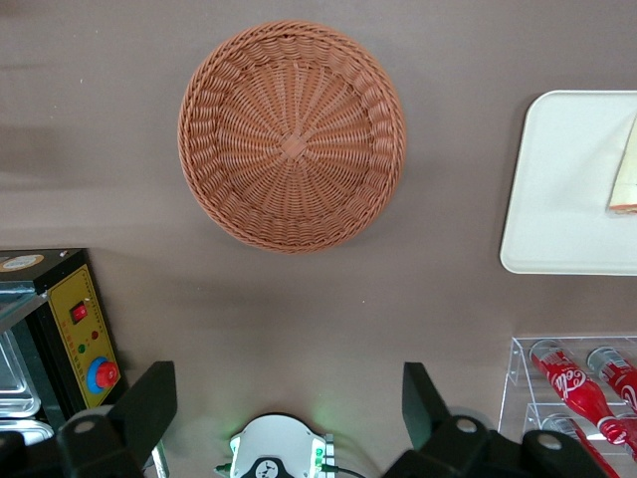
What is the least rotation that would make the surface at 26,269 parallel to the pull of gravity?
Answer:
1 degree.
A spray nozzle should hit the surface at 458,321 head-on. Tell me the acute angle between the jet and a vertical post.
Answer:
0 degrees.
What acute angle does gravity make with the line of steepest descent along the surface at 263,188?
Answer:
86 degrees.
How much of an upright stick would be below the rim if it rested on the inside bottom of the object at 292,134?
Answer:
4.3 cm.
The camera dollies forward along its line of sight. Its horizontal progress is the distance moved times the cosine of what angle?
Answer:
69 degrees.
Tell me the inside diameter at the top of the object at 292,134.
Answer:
27.5 cm.
